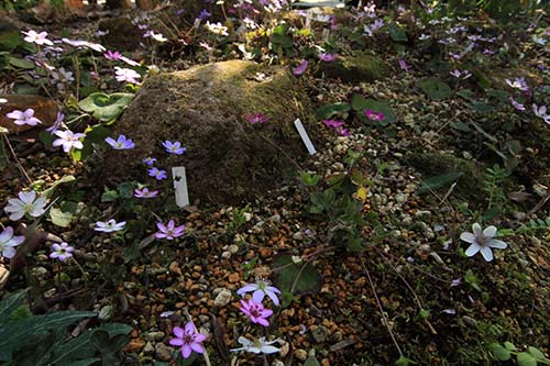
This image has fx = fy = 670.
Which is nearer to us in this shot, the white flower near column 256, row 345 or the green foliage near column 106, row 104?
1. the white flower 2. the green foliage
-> 1
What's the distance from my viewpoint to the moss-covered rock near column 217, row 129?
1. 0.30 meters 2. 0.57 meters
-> 2
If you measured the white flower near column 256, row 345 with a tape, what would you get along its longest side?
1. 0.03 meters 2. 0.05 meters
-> 1
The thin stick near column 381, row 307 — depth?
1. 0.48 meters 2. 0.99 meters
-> 1
